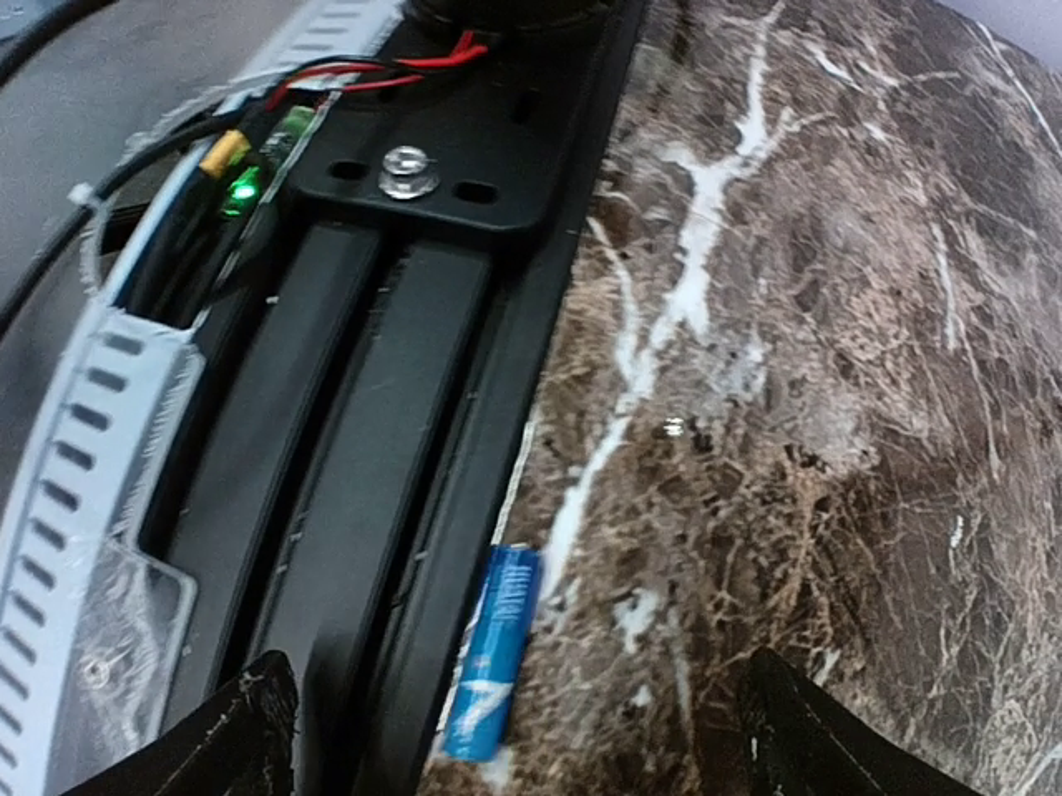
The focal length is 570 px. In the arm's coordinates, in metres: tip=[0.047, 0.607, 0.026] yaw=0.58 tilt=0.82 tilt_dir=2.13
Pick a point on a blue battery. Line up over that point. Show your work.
Blue battery: at (477, 713)
Where the gripper would land: (516, 683)
Error right in the picture: about -0.008 m
Error up in the picture: about -0.007 m
Picture right, in the arm's axes = (cos(yaw), sin(yaw)) = (cos(0.58), sin(0.58)) = (0.836, 0.548)
Picture up, in the arm's axes = (-sin(yaw), cos(yaw)) = (-0.548, 0.836)
Move = error right * picture right + error up * picture up = -0.008 * (0.836, 0.548) + (-0.007) * (-0.548, 0.836) = (-0.003, -0.010) m
Target = tip + move = (0.047, 0.607) + (-0.003, -0.010) = (0.044, 0.597) m
Length of the move = sqrt((-0.003)^2 + (-0.010)^2) = 0.010 m
Already lined up (within 0.02 m)? 0.010 < 0.02, so yes
